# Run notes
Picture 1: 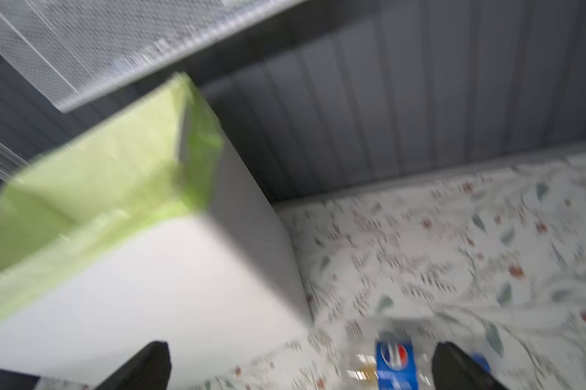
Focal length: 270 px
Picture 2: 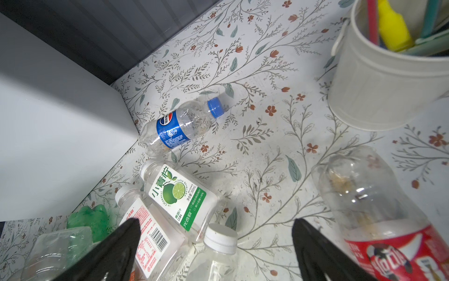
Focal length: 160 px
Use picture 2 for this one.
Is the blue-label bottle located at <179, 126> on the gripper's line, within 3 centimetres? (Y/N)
N
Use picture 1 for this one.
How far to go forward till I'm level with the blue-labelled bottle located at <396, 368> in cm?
approx. 12.2 centimetres
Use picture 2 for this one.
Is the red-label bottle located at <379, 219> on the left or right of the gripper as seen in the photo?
right
